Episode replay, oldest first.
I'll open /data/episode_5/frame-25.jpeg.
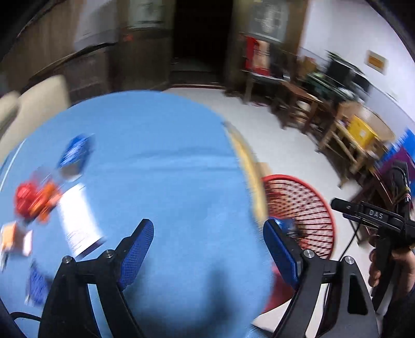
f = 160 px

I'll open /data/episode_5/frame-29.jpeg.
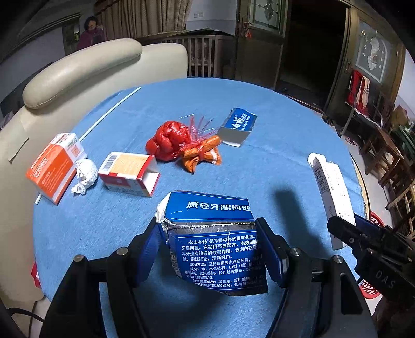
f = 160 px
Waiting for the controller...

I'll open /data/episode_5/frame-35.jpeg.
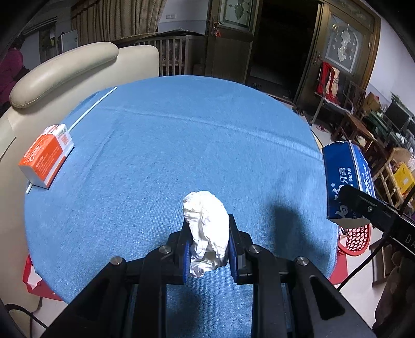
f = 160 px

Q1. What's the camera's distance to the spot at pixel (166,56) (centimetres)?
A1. Roughly 161.5 cm

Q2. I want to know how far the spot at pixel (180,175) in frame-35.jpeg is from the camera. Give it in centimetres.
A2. Roughly 25.3 cm

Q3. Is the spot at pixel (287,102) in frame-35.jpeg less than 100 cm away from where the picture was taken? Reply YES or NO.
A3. NO

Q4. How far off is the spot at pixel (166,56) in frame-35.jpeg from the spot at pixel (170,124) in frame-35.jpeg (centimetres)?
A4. Roughly 200.9 cm

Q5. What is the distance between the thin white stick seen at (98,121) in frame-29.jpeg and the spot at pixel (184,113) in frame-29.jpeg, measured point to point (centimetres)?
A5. Roughly 27.3 cm

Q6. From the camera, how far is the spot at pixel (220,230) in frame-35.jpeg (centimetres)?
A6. Roughly 9.0 cm

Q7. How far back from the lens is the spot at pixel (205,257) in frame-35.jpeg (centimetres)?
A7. Roughly 9.1 cm

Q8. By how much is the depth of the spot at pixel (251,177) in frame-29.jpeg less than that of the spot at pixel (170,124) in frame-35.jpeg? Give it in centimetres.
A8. 8.7 cm

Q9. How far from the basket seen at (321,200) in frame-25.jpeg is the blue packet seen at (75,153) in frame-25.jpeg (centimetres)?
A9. Roughly 56.3 cm

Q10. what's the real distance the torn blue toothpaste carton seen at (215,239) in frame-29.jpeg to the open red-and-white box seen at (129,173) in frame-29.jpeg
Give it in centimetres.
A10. Roughly 15.7 cm

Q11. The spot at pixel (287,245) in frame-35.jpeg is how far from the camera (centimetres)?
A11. Roughly 18.8 cm

